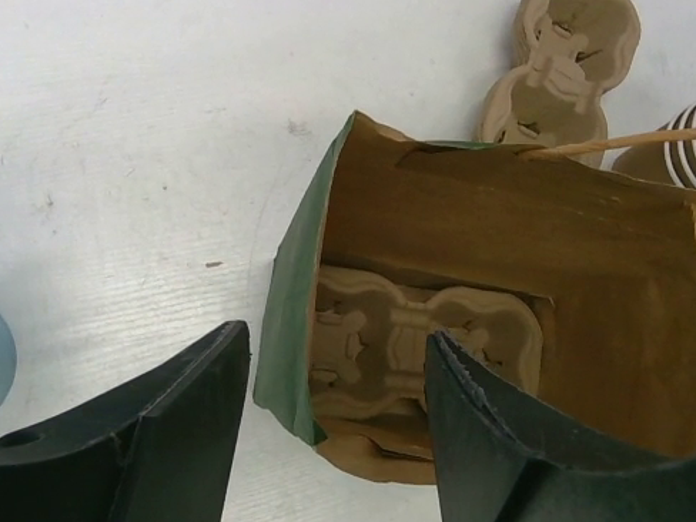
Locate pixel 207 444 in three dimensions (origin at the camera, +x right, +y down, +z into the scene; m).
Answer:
(-0.028, 0.036, 0.110)

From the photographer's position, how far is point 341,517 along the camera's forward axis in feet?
1.39

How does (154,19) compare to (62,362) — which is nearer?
(62,362)

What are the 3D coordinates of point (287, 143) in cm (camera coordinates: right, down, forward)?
(-4.9, -9.5, 45.8)

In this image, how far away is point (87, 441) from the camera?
72 mm

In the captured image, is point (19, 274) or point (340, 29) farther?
point (340, 29)

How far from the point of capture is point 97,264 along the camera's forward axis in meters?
0.41

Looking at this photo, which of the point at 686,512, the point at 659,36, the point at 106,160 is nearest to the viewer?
the point at 686,512

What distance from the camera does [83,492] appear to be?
61 millimetres

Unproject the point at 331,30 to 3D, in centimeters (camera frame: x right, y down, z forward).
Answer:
(-1.4, -19.6, 48.1)

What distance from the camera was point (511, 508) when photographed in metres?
0.07

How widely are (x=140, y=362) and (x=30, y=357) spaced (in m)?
0.07

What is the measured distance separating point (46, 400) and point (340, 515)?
0.23 metres

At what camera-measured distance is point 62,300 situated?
1.316ft

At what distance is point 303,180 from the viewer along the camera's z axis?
0.46 m

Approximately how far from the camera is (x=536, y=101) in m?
0.47

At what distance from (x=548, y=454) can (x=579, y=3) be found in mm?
524

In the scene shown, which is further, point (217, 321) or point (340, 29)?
point (340, 29)

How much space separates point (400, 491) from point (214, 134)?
12.46 inches

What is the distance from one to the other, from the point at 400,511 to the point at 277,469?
0.339 feet

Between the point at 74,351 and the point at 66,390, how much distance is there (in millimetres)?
27

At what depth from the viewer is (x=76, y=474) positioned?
0.196 feet

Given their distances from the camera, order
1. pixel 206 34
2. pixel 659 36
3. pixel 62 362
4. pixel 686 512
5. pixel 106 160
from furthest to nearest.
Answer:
1. pixel 659 36
2. pixel 206 34
3. pixel 106 160
4. pixel 62 362
5. pixel 686 512
